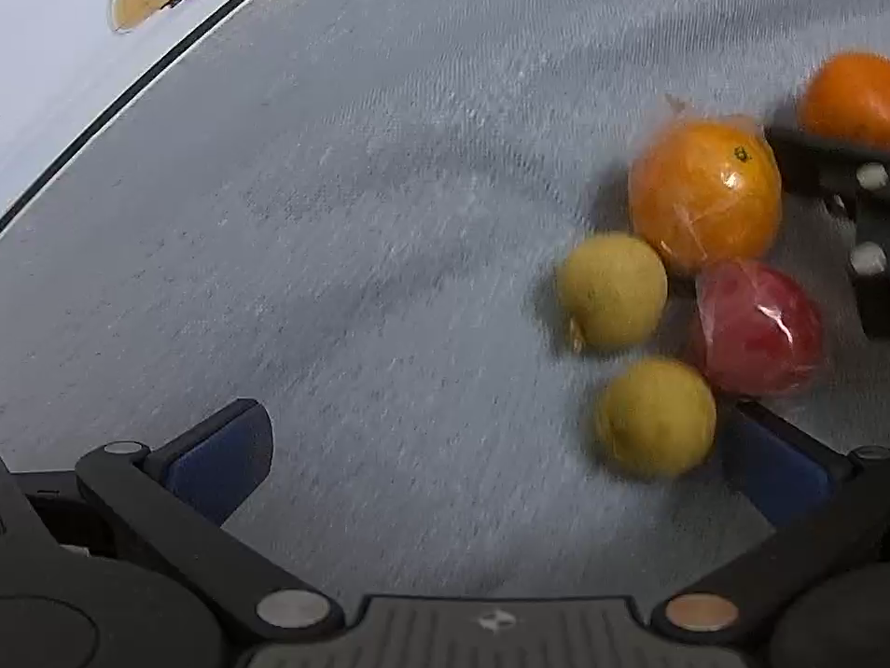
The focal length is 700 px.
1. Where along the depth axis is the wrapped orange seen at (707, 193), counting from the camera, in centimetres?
14.9 cm
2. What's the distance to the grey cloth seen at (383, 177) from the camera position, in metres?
0.184 m
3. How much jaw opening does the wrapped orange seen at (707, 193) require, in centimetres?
3.8 cm
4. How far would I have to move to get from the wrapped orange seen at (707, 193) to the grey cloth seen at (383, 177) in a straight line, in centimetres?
8.5 cm
